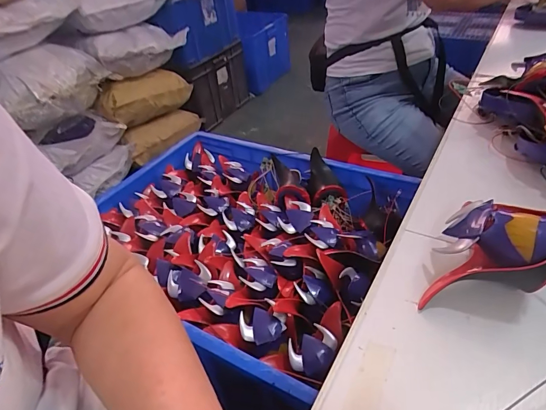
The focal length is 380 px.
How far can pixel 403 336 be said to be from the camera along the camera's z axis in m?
0.265

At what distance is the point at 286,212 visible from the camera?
623 mm

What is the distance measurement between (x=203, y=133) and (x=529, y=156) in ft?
2.064

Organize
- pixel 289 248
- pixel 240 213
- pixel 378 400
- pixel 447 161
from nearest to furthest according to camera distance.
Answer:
1. pixel 378 400
2. pixel 447 161
3. pixel 289 248
4. pixel 240 213

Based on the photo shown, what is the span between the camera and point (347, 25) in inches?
34.83

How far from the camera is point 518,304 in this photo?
0.268m

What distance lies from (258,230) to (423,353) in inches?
15.38

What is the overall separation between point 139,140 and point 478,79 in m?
1.592

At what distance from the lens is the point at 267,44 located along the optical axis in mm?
2409

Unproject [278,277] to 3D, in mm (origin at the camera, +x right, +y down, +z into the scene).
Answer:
(9, 102, 537)

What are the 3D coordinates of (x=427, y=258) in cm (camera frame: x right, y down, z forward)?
(13.2, 4.6, 31.4)

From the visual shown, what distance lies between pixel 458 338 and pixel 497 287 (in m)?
0.054

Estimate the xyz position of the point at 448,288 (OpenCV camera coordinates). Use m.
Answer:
(0.137, 0.066, 0.288)

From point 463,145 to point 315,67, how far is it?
663mm

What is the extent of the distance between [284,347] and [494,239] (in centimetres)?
29.0

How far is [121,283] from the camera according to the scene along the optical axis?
0.941 ft

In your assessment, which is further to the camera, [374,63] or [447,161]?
[374,63]

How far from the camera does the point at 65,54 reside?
1.361 m

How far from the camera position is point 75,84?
1.411 m

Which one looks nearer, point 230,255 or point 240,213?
point 230,255

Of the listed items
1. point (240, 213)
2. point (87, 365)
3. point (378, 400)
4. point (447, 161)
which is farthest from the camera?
point (240, 213)

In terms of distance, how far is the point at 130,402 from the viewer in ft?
0.761
